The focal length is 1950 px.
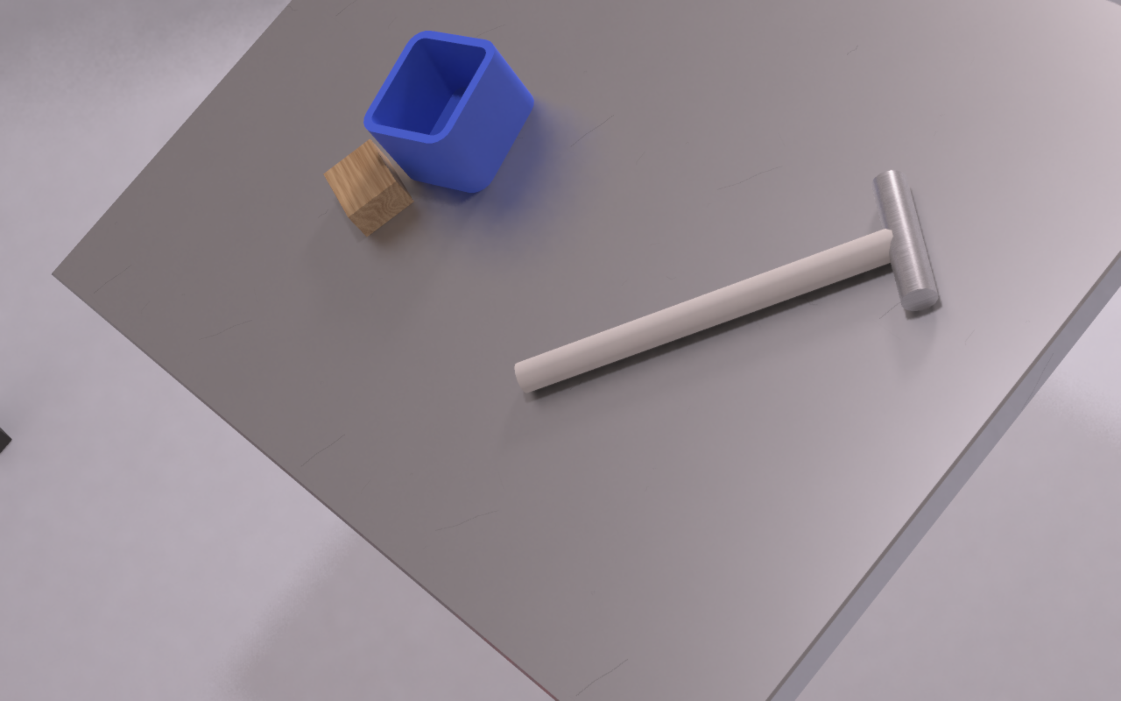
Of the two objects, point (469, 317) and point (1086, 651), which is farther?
point (1086, 651)

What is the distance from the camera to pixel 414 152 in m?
1.634

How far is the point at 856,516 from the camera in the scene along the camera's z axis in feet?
4.393

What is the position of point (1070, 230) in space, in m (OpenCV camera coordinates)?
(0.360, -0.084, 1.376)

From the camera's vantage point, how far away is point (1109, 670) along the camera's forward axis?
2027 mm

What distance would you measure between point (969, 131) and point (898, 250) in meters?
0.125

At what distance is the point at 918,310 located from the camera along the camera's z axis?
1398 millimetres

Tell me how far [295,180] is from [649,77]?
0.348m

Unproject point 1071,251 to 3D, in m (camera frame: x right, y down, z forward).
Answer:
(0.358, -0.070, 1.368)

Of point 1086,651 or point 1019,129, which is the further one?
point 1086,651

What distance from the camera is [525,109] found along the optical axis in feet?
5.473

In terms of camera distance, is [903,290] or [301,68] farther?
[301,68]

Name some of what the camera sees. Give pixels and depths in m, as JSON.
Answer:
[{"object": "bin", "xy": [432, 102], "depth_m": 1.705}]

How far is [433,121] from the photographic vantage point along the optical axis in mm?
1712

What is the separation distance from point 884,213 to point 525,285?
1.017 ft

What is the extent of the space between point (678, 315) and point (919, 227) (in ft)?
0.620

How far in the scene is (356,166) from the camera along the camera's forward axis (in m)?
1.689

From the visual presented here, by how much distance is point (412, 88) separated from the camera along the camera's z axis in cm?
168.2
